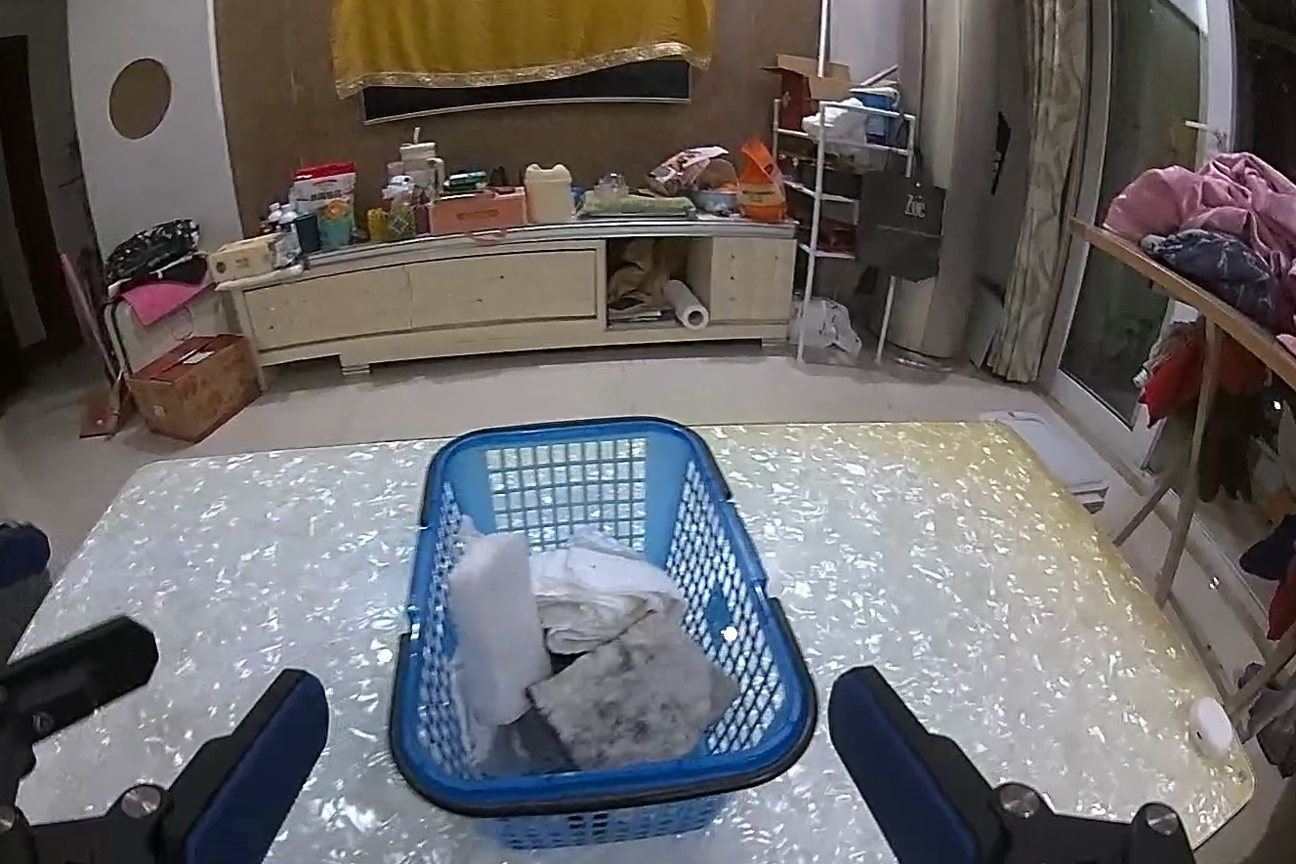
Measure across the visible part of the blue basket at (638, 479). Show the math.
True size ~ 18.2 cm
Edges: (400, 647), (784, 617)
Apparent size = sqrt((784 - 400)**2 + (647 - 617)**2) = 385 px
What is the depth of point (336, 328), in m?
1.658
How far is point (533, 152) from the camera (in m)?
1.678
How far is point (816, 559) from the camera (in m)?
0.485
